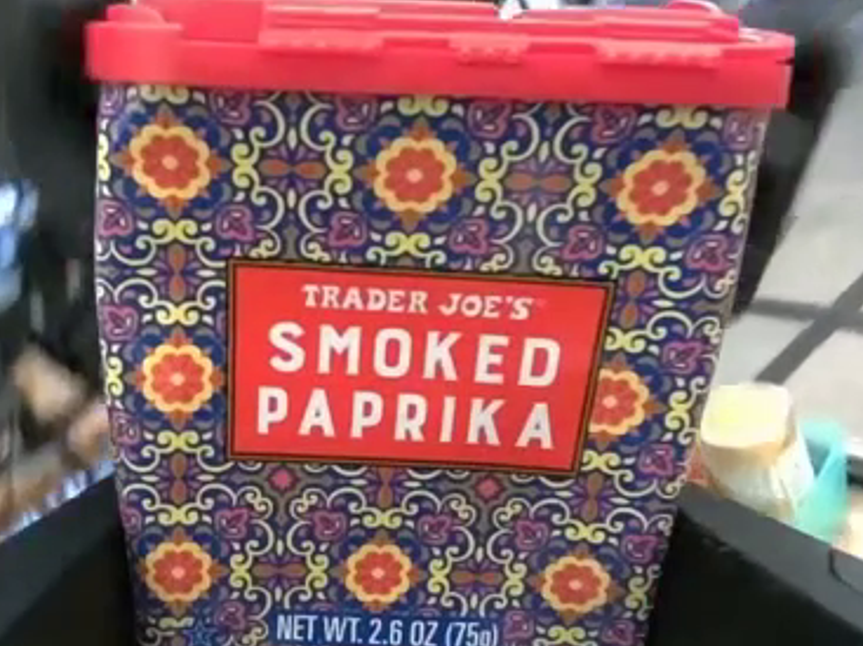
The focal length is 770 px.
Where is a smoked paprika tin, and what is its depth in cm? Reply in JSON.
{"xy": [426, 186], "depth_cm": 6.7}
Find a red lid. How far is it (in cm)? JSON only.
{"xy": [273, 43], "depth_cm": 6.3}
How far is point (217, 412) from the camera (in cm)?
7.6
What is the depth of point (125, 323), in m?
0.073
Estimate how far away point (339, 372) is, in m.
0.074
